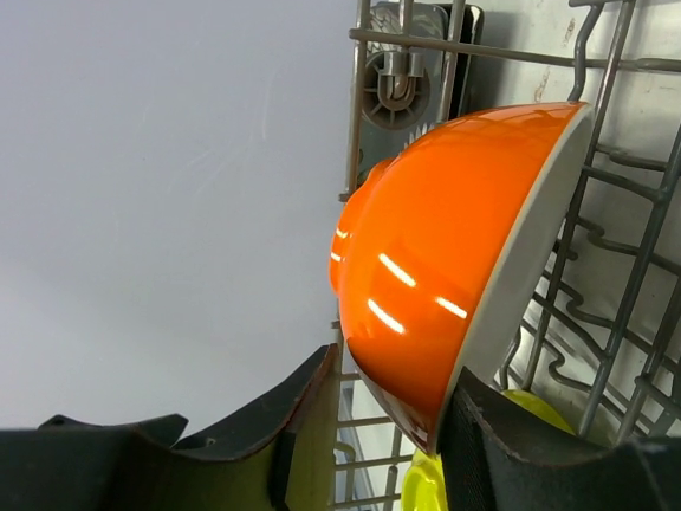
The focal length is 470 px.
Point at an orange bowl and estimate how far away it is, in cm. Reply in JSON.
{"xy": [445, 237], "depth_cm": 10.8}
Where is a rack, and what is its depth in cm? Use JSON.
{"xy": [668, 400], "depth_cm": 14.5}
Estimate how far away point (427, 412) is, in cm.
11.4
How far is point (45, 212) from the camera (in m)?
0.493
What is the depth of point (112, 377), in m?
0.601
